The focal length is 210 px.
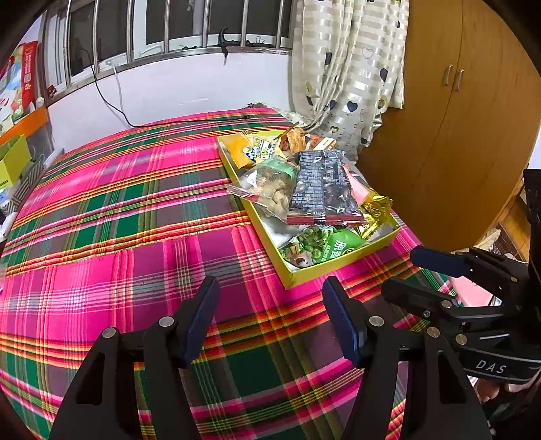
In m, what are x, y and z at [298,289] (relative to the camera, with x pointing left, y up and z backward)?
(-0.028, -0.059, -0.191)

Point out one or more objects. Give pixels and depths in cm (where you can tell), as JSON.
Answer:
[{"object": "barred window", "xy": [172, 30]}, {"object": "wooden wardrobe", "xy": [456, 118]}, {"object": "yellow packet", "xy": [250, 149], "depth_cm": 25.6}, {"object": "heart-print curtain", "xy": [355, 68], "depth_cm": 59.7}, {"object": "black cable", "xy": [111, 105]}]

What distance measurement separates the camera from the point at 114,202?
25.4 cm

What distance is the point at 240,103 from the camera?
71.1 centimetres

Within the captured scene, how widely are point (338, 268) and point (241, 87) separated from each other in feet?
2.500

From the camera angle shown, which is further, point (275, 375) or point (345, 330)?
point (275, 375)

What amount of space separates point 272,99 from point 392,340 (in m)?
0.886

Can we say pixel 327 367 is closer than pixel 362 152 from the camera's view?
Yes

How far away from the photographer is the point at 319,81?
0.642 metres

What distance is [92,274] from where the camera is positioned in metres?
0.171

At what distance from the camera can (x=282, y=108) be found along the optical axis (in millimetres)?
785

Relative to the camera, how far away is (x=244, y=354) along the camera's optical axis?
14.6cm

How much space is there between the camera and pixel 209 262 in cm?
20.3

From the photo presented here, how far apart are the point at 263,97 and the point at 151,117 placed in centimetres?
44.9

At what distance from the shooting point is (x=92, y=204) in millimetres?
247

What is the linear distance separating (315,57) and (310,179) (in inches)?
27.89

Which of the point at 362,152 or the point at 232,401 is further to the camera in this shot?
the point at 362,152

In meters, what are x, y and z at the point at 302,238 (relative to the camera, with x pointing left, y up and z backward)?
(-0.030, -0.010, -0.186)
